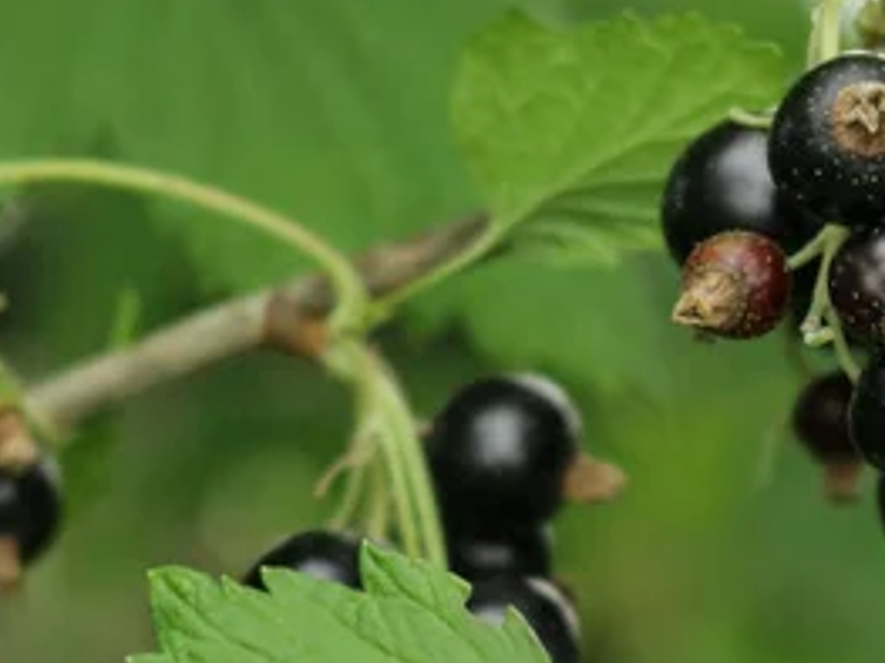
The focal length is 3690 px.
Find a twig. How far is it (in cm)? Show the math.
Pixel: (240, 328)
Opposite edges: (31, 412), (486, 230)
Size in pixels = sqrt((486 - 31)^2 + (412 - 230)^2) = 490 px
True size ≈ 3.2 cm
Depth = focal length * true size / size in pixels = 3690 * 3.2 / 490 = 24.1 cm
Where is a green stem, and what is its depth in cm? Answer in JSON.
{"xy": [190, 196], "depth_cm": 23.8}
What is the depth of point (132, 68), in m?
0.28
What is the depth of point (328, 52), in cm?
29.0
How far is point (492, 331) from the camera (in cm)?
28.9
